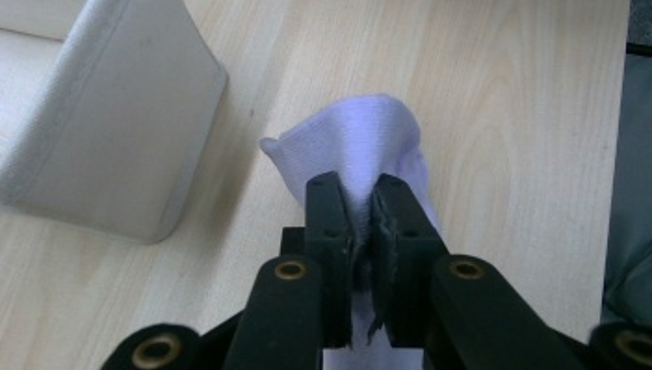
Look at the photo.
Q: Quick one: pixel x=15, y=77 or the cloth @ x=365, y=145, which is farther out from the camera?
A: Probably pixel x=15, y=77.
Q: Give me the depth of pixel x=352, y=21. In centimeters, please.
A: That's 23.4 centimeters.
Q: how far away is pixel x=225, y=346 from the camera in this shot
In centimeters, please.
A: Somewhere near 6.4 centimeters.
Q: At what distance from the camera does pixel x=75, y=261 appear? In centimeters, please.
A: About 20.2 centimeters from the camera.
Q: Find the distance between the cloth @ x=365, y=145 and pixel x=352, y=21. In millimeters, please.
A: Roughly 152 millimeters.
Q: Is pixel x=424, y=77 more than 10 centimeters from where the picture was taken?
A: yes
